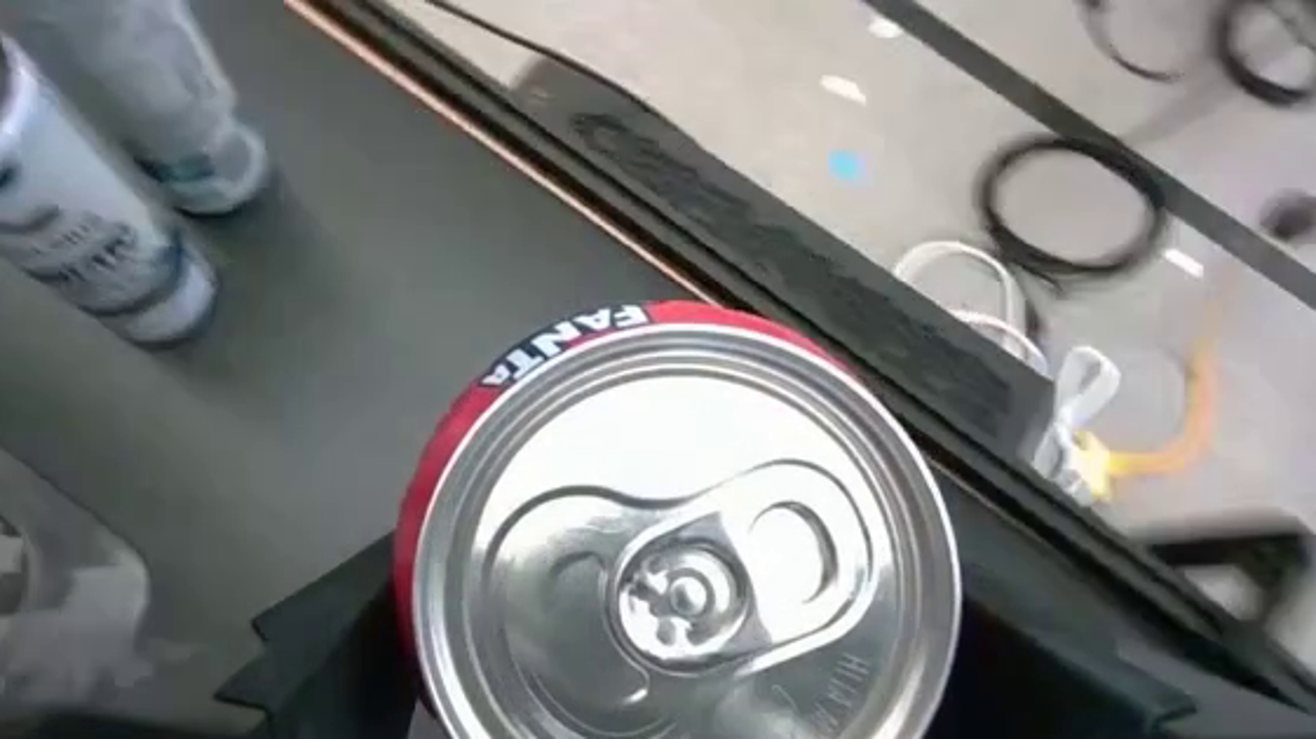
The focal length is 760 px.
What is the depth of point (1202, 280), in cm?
139.7
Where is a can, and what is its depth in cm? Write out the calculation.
Position in the image: (674, 561)
Edge pixels: (395, 573), (958, 573)
Apparent size = 958 - 395 = 563 px
Actual size ≈ 5.5 cm
Distance = focal length · actual size / apparent size = 760 · 5.5 / 563 = 7.4 cm
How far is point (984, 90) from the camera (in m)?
1.471
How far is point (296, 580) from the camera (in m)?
0.354
